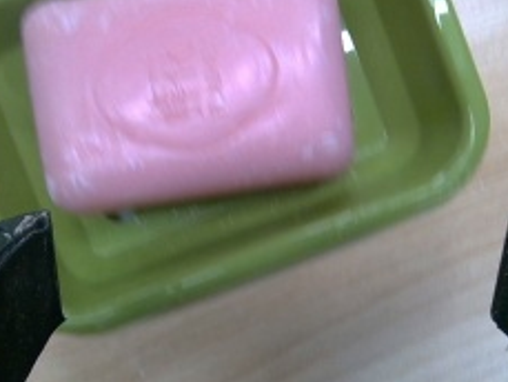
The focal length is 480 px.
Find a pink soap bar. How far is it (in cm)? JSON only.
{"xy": [189, 72], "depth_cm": 11.0}
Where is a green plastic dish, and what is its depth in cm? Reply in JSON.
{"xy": [145, 260], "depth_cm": 14.2}
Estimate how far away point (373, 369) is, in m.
0.15
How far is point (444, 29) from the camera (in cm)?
11.2
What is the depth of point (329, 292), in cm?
15.4
